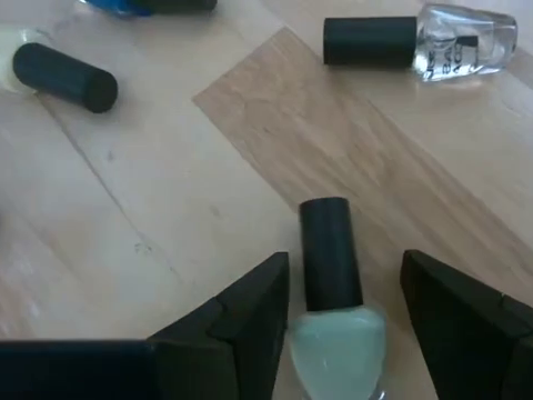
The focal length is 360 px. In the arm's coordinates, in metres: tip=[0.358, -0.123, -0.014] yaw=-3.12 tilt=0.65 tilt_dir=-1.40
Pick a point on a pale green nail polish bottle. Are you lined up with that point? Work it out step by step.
Pale green nail polish bottle: at (335, 322)
Going straight down, the gripper lands at: (350, 266)
Offset right in the picture ≈ -0.004 m
Offset up in the picture ≈ -0.016 m
Picture right, in the arm's axes = (cos(yaw), sin(yaw)) = (cos(-3.12), sin(-3.12)) = (-1.000, -0.022)
Picture up, in the arm's axes = (-sin(yaw), cos(yaw)) = (0.022, -1.000)
Move = offset right × picture right + offset up × picture up = -0.004 × (-1.000, -0.022) + (-0.016) × (0.022, -1.000) = (0.004, 0.016) m
New position = tip + move = (0.358, -0.123) + (0.004, 0.016) = (0.362, -0.107) m
Length of the move = √(0.004² + 0.016²) = 0.016 m
Lined up (within 0.02 m)? 0.016 < 0.02, so yes
